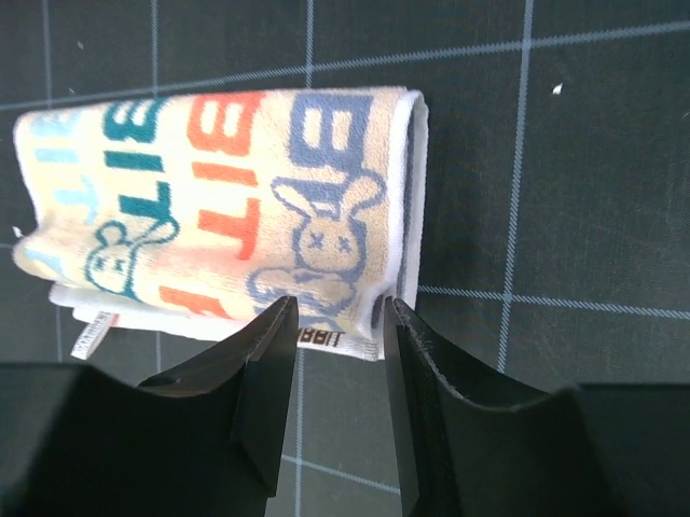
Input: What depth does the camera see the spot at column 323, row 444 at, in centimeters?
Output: About 23.5 cm.
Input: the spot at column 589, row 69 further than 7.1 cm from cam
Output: Yes.
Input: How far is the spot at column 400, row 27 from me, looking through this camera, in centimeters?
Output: About 19.7 cm.
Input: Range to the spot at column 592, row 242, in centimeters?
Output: About 17.3 cm.
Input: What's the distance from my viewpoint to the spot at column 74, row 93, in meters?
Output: About 0.291 m.
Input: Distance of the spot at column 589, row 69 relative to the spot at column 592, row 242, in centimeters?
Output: About 7.0 cm.
